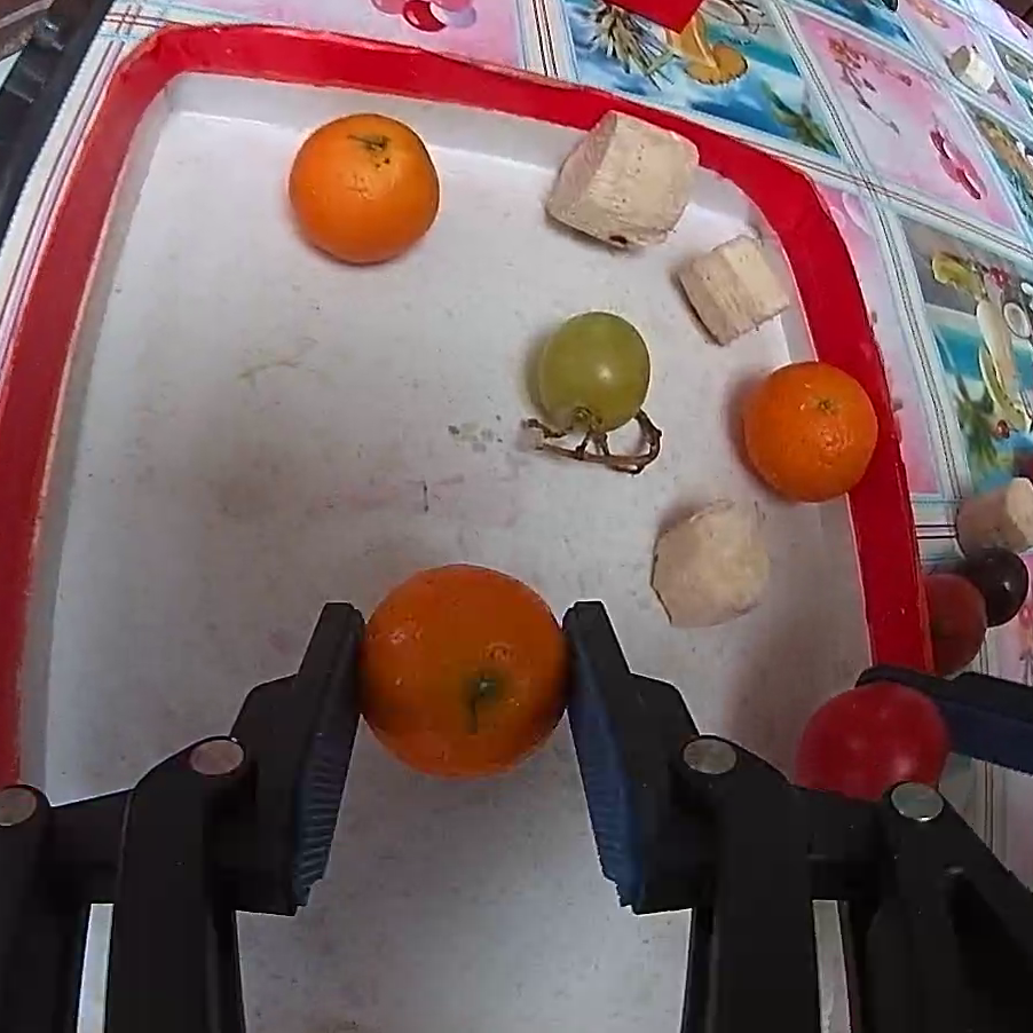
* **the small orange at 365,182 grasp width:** 3 cm.
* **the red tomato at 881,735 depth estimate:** 11 cm.
